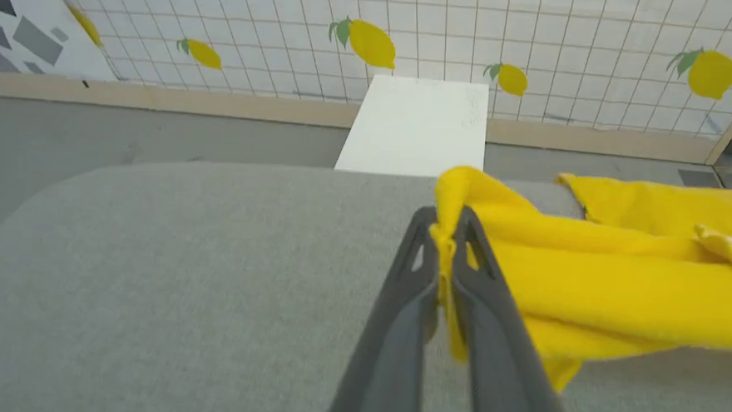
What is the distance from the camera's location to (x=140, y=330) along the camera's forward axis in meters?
0.229

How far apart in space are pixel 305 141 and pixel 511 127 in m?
0.422

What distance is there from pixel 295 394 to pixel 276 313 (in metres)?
0.045

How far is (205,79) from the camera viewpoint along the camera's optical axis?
0.870 meters

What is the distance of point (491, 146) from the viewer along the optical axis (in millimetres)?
816

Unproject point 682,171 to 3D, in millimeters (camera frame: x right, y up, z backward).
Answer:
(628, 67, -716)

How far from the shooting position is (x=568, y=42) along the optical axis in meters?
0.617

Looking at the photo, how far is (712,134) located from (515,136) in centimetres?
37.2

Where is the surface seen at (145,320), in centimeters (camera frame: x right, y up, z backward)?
(-11.5, -6.0, -23.3)

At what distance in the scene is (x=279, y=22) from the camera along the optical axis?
0.725 meters

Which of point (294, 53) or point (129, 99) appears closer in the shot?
point (294, 53)

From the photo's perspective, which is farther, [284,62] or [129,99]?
[129,99]

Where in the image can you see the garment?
(630, 280)

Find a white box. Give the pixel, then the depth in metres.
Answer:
(413, 126), 0.659 metres

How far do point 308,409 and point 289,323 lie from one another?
0.148 feet

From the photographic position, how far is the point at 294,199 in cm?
28.5

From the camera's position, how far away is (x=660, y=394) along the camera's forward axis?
166 mm

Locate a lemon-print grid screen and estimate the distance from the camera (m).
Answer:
(440, 6), 0.630 m

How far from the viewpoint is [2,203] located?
0.843 m

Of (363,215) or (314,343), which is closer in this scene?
(314,343)
